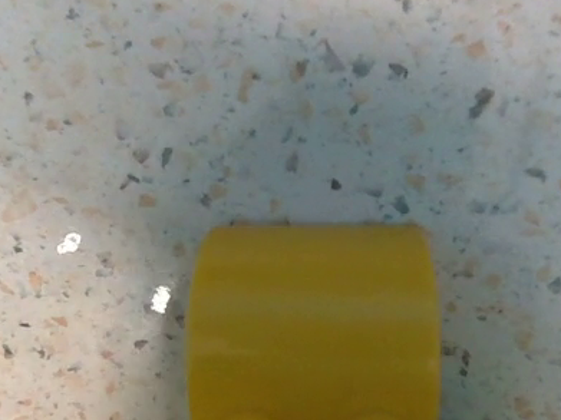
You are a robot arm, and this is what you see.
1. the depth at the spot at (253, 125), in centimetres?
8.3
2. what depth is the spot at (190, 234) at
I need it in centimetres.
8.8
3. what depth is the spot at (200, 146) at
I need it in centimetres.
8.5
